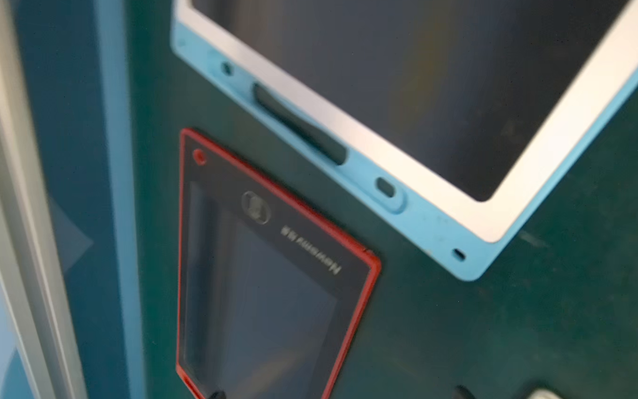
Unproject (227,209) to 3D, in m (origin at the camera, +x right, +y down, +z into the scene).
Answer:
(-0.055, 0.006, 0.193)

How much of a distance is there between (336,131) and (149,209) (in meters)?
0.202

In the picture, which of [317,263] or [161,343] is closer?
[317,263]

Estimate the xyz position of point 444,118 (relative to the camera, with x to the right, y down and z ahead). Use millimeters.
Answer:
(40, -24, 100)

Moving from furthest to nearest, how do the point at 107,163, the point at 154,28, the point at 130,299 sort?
the point at 130,299, the point at 107,163, the point at 154,28

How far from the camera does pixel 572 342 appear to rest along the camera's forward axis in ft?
0.294

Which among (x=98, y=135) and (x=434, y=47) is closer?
(x=434, y=47)

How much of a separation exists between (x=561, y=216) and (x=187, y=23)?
18.8cm

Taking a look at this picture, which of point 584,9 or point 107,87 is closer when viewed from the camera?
point 584,9

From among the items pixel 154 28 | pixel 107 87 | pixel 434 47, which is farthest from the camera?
pixel 107 87

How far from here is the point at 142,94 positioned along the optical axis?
23.0 centimetres

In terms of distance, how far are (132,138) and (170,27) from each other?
9.8cm

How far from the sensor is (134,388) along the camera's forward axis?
14.52 inches

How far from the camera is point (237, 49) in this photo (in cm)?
15.5

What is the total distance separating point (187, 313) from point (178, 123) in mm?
148

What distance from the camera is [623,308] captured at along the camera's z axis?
0.263 ft

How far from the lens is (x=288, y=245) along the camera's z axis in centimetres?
16.5

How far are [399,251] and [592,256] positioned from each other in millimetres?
60

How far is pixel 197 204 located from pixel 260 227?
0.204 ft

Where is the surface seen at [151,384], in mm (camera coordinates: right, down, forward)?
(-197, 206, 377)

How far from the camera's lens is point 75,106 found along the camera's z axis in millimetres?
217

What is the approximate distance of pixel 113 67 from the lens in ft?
0.730

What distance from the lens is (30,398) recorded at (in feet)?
0.930
